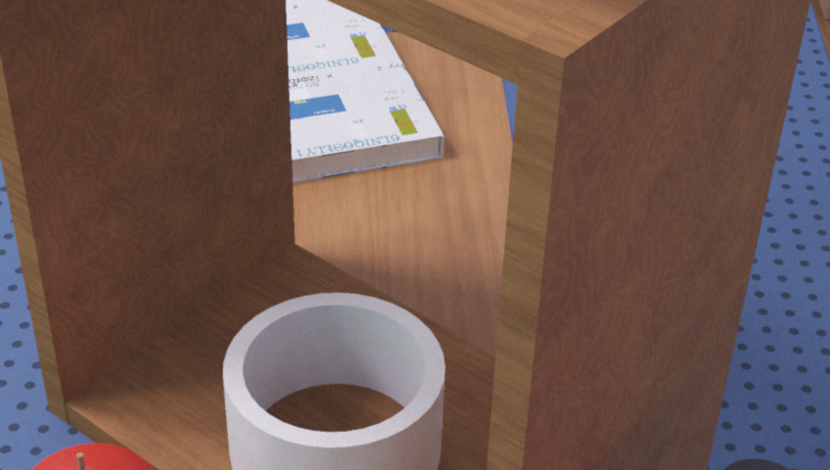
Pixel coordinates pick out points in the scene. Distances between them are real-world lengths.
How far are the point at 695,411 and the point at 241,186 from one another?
0.793 feet

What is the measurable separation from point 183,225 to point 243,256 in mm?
54

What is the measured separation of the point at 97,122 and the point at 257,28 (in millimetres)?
94

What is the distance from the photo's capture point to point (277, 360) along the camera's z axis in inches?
24.97

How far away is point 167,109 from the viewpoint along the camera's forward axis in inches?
24.28

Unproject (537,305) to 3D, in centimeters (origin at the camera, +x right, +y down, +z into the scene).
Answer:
(3.5, 2.0, 40.5)

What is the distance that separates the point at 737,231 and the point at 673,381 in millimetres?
61

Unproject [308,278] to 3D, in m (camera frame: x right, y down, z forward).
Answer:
(-0.053, 0.022, 0.716)

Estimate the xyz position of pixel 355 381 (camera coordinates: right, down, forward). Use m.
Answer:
(-0.027, 0.067, 0.656)

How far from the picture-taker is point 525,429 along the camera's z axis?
0.44 m

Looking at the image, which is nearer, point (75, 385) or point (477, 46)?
point (477, 46)

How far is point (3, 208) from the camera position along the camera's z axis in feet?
2.55

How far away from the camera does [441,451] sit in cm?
62.7

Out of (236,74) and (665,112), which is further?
(236,74)

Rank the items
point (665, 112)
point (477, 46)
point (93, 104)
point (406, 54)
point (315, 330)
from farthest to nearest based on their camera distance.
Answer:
point (406, 54), point (315, 330), point (93, 104), point (665, 112), point (477, 46)

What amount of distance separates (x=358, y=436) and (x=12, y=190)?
0.17m

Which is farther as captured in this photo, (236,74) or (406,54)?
(406,54)

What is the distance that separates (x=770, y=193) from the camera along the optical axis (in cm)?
80.3

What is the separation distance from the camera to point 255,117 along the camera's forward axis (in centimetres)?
66.8

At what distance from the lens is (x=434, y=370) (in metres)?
0.60

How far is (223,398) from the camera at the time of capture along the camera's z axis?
650 millimetres

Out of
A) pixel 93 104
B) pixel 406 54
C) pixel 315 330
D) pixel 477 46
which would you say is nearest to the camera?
pixel 477 46

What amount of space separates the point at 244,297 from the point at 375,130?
0.15 meters
